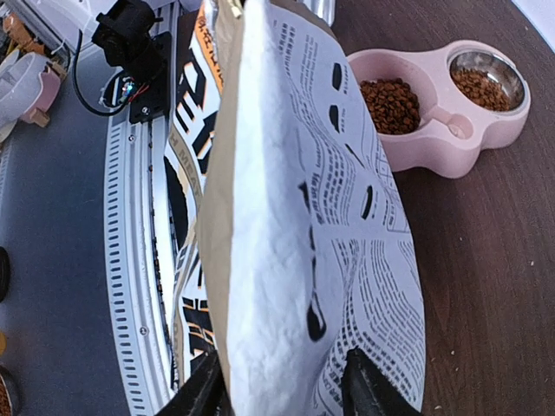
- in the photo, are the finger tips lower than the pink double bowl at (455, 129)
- yes
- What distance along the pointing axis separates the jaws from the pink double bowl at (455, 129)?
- approx. 23.6 centimeters
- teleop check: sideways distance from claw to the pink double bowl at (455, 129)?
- 19.5 centimeters to the right
